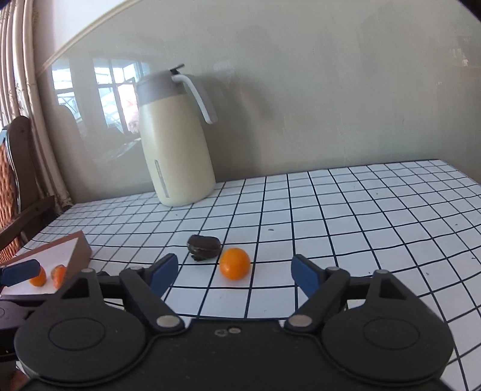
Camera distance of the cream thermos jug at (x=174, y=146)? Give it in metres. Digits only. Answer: 0.400
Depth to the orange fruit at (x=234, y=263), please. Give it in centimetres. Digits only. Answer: 22.7
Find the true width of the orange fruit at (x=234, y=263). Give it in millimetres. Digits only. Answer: 33
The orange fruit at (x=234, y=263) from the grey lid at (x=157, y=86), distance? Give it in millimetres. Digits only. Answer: 341
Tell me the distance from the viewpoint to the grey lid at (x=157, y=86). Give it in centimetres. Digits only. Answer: 35.8
